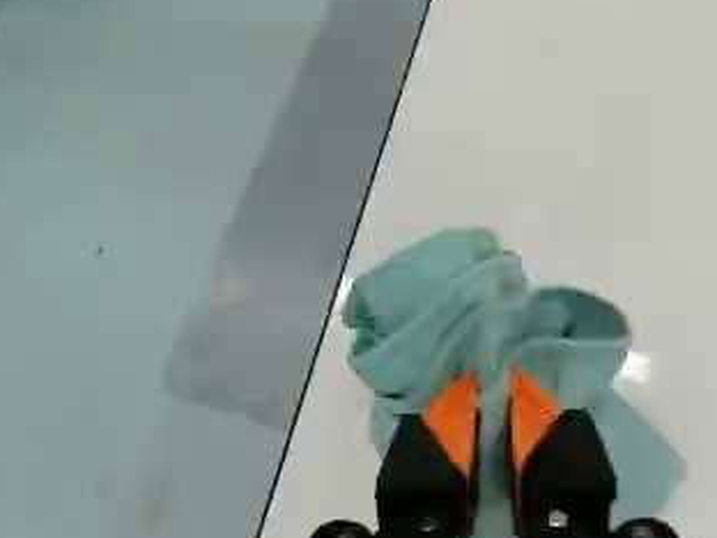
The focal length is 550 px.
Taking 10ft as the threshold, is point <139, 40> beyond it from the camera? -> nope
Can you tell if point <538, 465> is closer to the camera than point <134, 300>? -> yep
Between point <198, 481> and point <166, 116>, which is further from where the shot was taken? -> point <166, 116>
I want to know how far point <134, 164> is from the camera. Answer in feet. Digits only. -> 4.7
